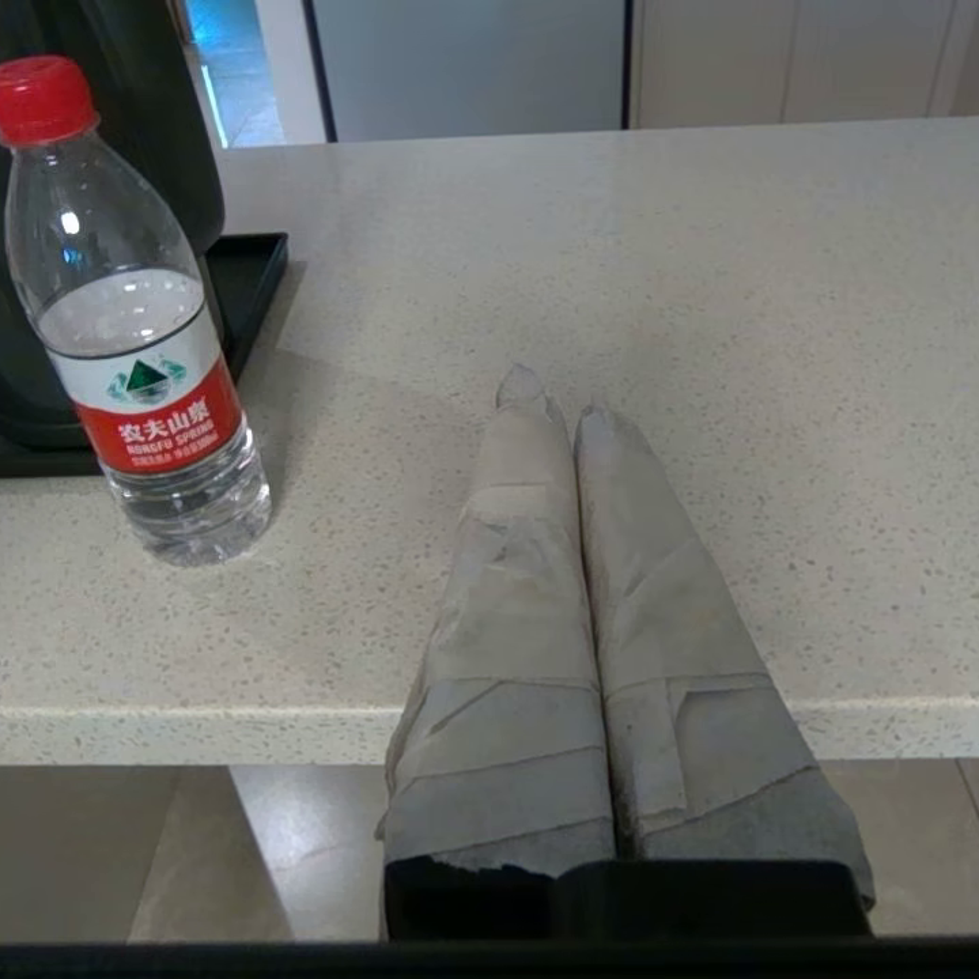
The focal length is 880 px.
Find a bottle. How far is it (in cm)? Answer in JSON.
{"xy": [101, 256], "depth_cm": 29.5}
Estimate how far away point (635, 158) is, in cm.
70.3
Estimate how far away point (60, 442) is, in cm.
44.9
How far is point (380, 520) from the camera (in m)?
0.404
